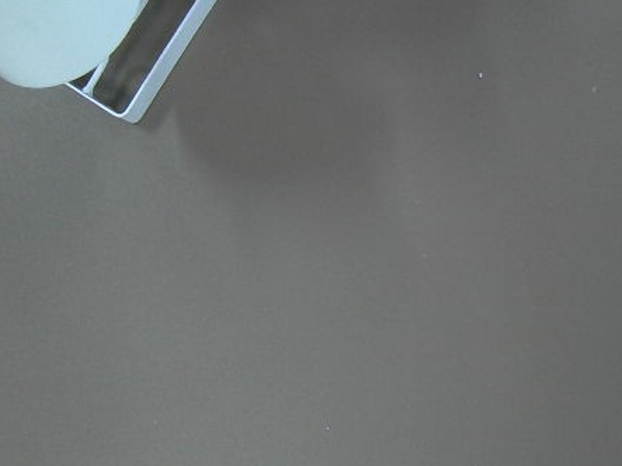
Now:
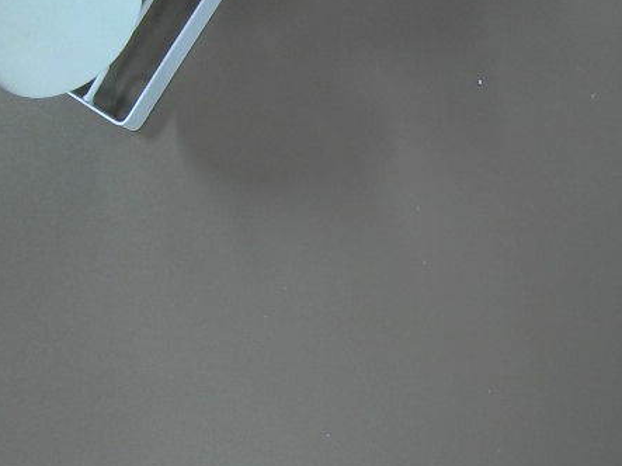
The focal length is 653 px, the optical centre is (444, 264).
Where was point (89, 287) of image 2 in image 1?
[88, 279]
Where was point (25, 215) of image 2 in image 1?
[24, 207]
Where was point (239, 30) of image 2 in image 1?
[239, 22]
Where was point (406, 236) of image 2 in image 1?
[406, 229]
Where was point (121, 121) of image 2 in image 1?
[120, 113]
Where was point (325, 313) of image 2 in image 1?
[324, 306]
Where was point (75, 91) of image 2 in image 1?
[74, 82]
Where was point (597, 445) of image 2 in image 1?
[596, 439]
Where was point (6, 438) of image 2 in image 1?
[4, 430]
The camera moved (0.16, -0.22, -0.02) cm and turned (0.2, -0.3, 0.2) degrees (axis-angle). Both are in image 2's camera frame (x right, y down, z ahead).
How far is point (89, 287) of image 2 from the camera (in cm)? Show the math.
Same point in image 1: (88, 279)
Lens distortion: small
With the camera's turn undone = (88, 279) rotated by (-0.2, 0.3, -0.2) degrees = (92, 282)
Parallax in y = 282 − 287 = -5 px, too small to triangulate
Depth ≈ 35.6 cm
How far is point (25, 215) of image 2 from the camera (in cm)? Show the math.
Same point in image 1: (24, 207)
Lens distortion: small
With the camera's turn undone = (24, 207) rotated by (-0.2, 0.3, -0.2) degrees = (29, 211)
Parallax in x = 29 − 25 = 4 px, too small to triangulate
Depth ≈ 35.8 cm
